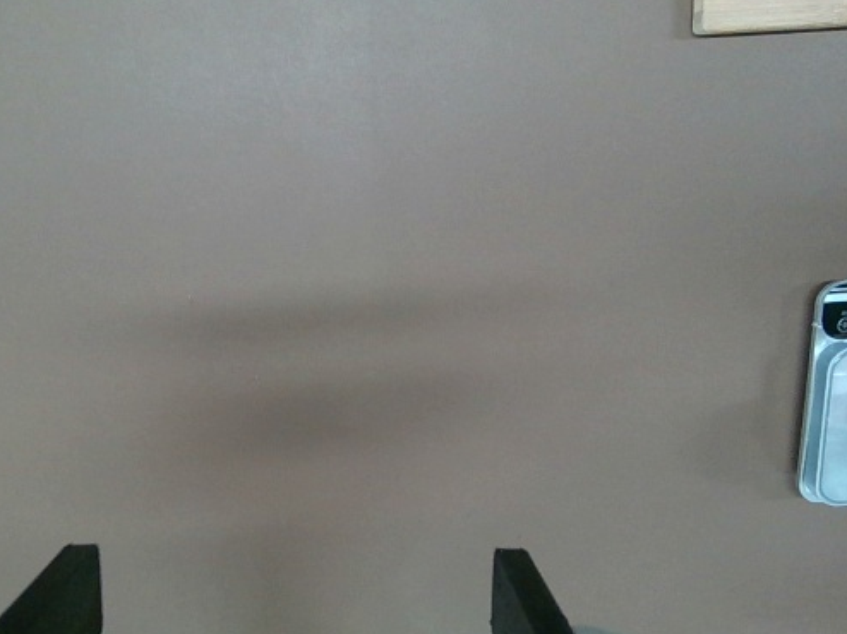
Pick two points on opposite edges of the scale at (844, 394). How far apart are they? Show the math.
True span ≈ 19.8 cm
Opposite edges: (841, 281), (841, 504)
Apparent span = 504 − 281 = 223 px
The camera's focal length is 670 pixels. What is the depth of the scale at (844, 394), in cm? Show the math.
Distance from the camera = focal length × true span ÷ apparent span = 670 × 19.8 ÷ 223 = 59.5 cm
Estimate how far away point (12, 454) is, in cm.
58.5
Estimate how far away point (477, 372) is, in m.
0.573
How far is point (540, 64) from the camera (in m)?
0.514
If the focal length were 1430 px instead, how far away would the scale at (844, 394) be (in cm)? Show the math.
Distance from the camera = focal length × true span ÷ apparent span = 1430 × 19.8 ÷ 223 = 127.0 cm
